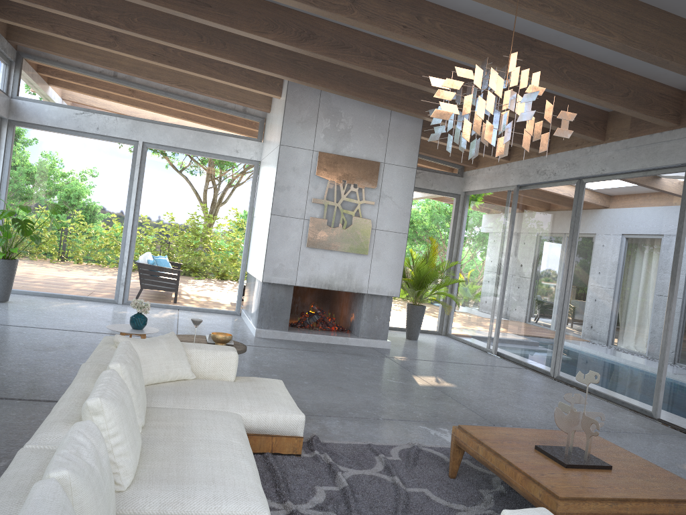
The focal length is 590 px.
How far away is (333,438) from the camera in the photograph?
4.31m

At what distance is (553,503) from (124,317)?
275 inches

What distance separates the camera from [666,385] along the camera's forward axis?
9181 millimetres

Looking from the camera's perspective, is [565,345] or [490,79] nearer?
[490,79]

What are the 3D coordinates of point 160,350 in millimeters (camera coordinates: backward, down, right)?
(-4040, 631, -1241)

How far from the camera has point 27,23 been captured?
7743 mm

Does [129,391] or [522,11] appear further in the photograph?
[522,11]

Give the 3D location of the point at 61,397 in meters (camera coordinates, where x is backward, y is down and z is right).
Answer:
(-2.76, 0.65, -1.30)

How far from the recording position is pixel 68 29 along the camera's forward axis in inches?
310

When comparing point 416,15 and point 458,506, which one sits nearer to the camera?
point 458,506

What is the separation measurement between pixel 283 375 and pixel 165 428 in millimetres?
3037

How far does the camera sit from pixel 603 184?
763 centimetres

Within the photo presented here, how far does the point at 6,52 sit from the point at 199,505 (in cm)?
869

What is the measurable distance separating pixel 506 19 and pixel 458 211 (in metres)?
5.86

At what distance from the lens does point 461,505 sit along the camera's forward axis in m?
3.37

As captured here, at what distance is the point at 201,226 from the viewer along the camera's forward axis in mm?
10064

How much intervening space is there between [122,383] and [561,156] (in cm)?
723

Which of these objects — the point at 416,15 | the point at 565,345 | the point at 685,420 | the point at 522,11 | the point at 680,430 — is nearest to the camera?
the point at 522,11

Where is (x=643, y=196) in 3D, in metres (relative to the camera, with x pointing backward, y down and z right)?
(-6.95, -0.72, 3.51)

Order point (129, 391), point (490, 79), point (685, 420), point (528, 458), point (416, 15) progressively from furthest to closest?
point (685, 420) → point (416, 15) → point (528, 458) → point (490, 79) → point (129, 391)

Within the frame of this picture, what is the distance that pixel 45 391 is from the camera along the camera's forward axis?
452 centimetres

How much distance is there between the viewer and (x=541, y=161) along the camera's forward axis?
8.77 m

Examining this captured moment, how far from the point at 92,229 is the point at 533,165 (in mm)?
7028
